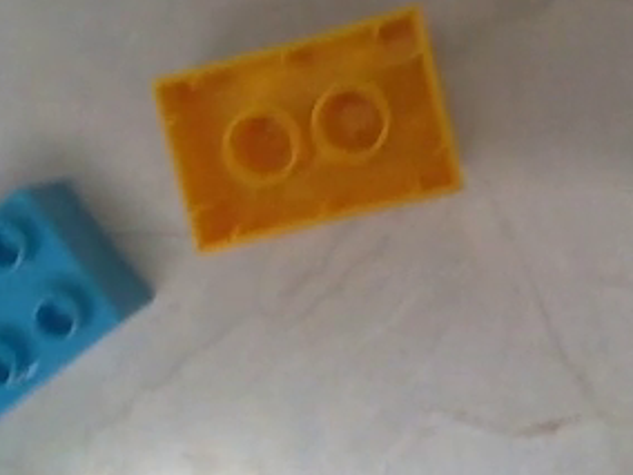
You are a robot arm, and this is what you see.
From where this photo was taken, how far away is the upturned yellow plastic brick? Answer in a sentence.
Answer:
That's 15.1 cm.
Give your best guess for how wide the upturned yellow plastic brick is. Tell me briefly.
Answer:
Roughly 3.0 cm.
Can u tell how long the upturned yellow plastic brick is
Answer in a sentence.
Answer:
My estimate is 4.7 cm.
